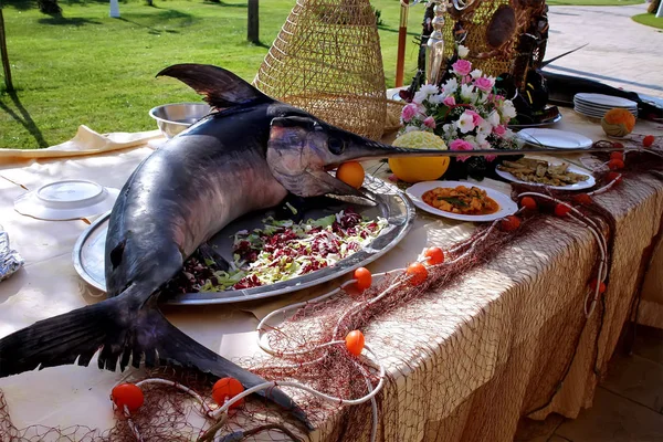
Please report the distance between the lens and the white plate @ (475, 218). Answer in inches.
81.2in
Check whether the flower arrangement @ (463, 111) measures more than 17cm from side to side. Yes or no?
Yes
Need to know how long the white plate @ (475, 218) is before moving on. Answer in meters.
0.292m
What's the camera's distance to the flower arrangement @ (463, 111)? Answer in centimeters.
240.6cm
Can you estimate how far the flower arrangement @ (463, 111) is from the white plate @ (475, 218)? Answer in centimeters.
46.1cm
